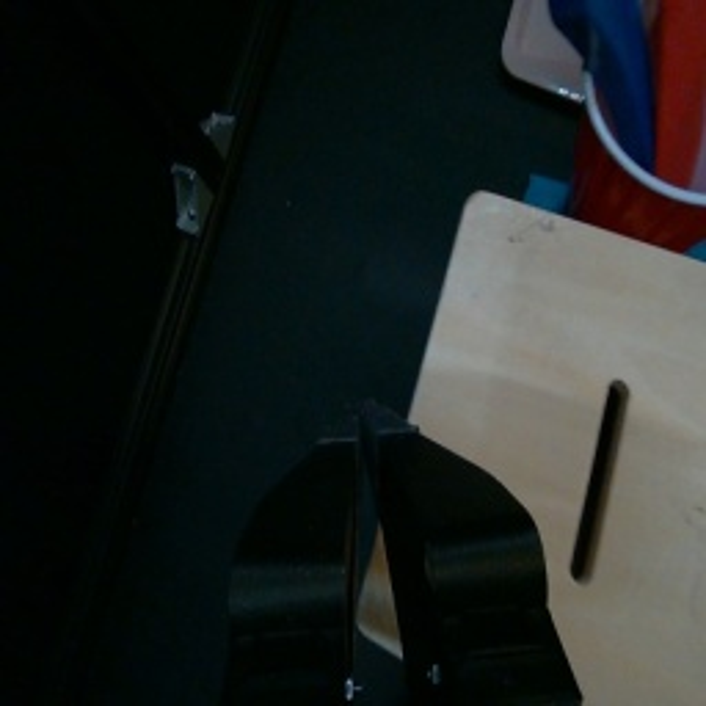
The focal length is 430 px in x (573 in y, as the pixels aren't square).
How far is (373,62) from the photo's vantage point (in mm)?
386

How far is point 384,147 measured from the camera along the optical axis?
37.1 cm

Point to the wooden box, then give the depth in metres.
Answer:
(525, 359), 0.189 metres

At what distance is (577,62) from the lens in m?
0.349

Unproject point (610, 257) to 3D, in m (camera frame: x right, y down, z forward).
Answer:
(0.115, -0.032, 0.191)

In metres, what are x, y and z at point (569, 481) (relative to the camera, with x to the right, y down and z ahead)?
(0.090, 0.040, 0.178)

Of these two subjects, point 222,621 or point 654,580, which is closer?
point 654,580

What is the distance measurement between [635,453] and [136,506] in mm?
352

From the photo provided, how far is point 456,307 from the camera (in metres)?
0.198

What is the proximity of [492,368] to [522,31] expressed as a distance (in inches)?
10.99

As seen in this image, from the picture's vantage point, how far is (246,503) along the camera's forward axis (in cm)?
34.2

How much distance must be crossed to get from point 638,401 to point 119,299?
0.335 meters

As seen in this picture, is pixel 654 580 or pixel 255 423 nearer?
pixel 654 580

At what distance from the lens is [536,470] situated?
18.1 centimetres

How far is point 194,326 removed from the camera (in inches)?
14.80

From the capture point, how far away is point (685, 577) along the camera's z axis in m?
0.164

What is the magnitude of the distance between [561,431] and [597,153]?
0.121 metres
